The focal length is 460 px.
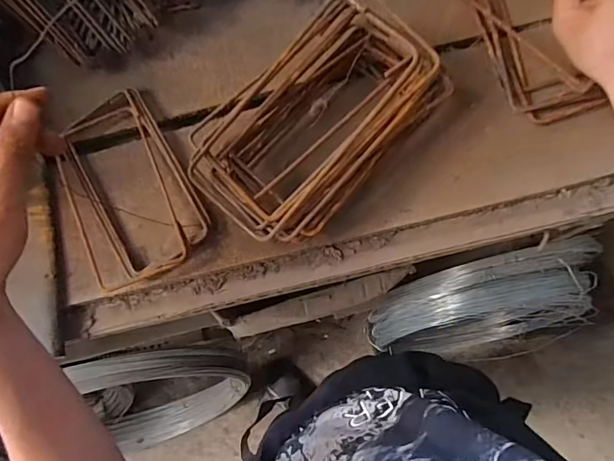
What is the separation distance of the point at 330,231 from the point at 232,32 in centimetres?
25.8

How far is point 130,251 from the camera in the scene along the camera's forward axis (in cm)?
47.5

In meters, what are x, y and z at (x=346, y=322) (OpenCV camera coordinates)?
(0.126, 0.300, 1.439)

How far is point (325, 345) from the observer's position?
1462 mm

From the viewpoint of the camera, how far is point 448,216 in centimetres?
46.0

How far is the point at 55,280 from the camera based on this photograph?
0.472m

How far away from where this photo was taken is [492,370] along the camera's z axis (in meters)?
1.377

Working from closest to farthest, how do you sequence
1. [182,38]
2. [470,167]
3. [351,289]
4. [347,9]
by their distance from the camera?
[347,9] → [470,167] → [182,38] → [351,289]

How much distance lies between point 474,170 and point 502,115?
61 mm

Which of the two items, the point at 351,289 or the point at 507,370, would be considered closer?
the point at 351,289

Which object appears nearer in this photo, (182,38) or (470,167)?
(470,167)

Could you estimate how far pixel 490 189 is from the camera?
0.455 meters

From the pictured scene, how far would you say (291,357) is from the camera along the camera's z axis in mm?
1463

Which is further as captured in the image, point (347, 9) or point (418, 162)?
point (418, 162)

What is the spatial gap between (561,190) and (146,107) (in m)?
0.439

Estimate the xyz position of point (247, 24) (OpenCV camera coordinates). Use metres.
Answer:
(-0.067, -0.226, 0.539)

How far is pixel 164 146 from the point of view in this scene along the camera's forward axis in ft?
1.647

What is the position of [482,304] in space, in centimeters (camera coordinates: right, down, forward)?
(25.4, 10.9, 65.5)

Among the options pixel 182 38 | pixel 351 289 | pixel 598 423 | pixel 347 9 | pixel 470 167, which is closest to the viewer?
pixel 347 9

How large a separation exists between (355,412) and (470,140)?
0.286m

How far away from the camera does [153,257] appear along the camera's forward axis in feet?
1.560

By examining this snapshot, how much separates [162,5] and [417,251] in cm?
39.0

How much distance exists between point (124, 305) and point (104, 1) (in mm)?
302
